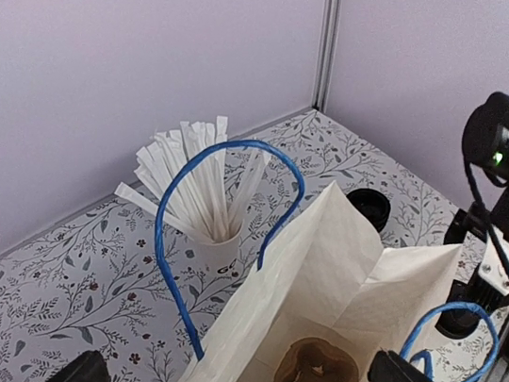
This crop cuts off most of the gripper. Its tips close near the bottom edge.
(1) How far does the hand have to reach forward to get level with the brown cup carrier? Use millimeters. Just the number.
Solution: 200
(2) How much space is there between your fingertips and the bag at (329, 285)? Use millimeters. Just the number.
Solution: 262
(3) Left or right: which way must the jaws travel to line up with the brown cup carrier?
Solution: right
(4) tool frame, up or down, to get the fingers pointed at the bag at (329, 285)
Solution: down
